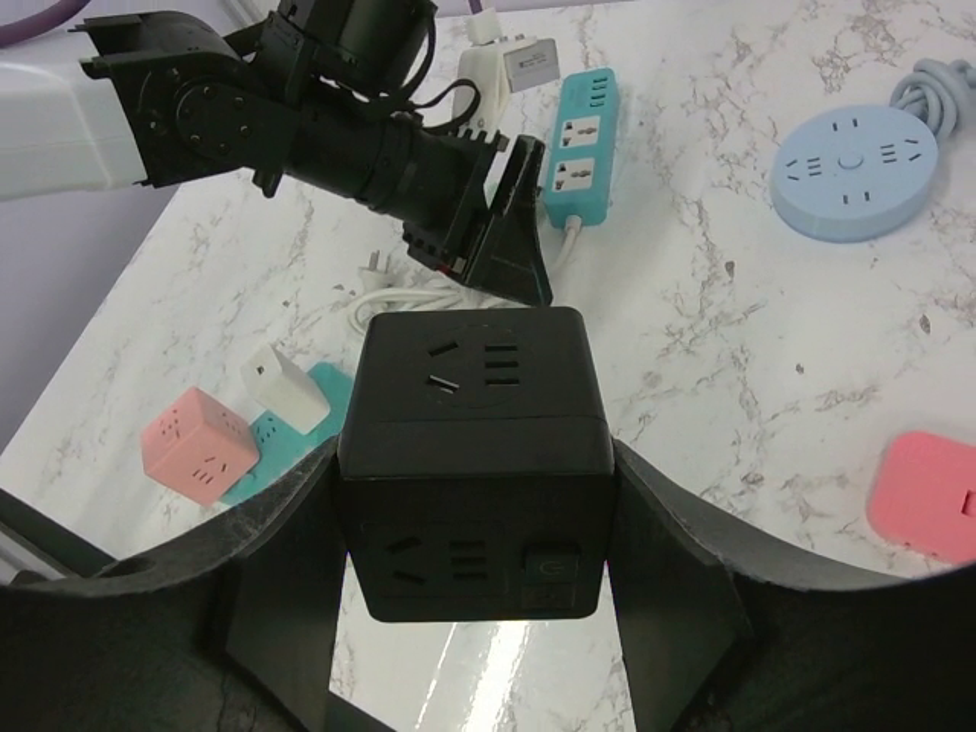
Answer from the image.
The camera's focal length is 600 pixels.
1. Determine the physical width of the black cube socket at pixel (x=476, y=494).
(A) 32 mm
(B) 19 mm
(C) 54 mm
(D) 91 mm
C
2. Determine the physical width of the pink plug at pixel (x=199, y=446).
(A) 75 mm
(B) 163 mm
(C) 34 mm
A
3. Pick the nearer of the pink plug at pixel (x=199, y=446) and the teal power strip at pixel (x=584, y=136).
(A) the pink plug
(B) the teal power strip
A
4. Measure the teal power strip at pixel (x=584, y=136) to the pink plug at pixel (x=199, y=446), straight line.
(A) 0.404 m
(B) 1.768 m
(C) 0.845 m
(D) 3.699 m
A
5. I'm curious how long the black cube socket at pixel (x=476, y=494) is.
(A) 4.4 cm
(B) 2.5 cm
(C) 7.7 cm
C
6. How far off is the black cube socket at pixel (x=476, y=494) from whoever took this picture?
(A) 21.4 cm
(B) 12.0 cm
B
